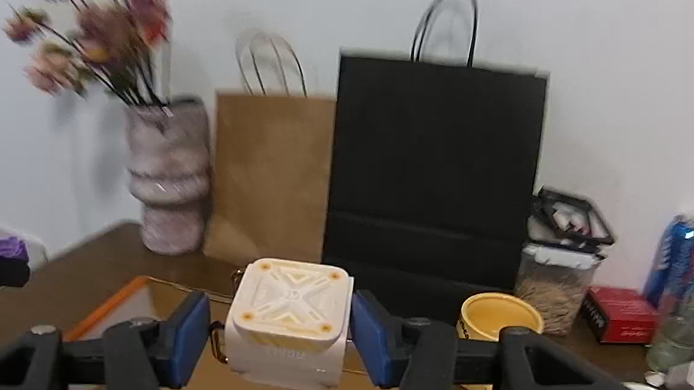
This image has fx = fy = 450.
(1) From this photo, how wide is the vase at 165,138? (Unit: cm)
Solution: 12.6 cm.
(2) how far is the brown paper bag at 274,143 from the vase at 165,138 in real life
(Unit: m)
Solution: 0.161 m.
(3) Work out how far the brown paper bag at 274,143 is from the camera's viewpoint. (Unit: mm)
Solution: 641 mm.
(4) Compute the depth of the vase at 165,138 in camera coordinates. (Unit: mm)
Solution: 652 mm.
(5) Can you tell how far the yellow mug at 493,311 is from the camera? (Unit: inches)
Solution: 18.3 in.
